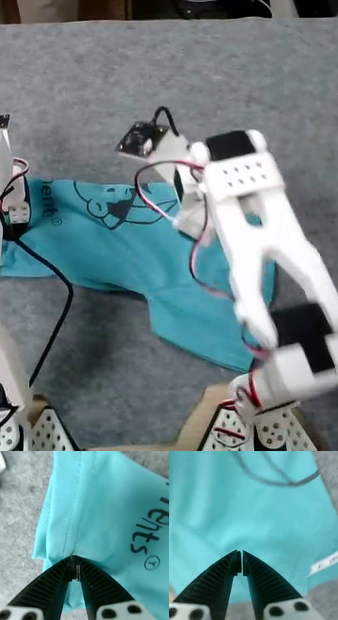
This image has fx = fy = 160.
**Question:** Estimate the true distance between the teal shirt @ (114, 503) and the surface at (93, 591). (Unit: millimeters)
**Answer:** 53 millimetres

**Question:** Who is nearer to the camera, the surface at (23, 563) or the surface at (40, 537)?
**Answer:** The surface at (40, 537)

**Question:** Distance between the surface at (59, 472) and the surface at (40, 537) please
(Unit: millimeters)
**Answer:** 43 millimetres

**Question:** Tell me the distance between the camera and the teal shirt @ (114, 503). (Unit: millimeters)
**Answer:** 98 millimetres

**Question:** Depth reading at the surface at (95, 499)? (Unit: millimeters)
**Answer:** 97 millimetres

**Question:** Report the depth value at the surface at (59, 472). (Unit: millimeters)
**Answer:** 90 millimetres

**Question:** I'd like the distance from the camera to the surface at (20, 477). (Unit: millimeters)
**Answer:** 92 millimetres

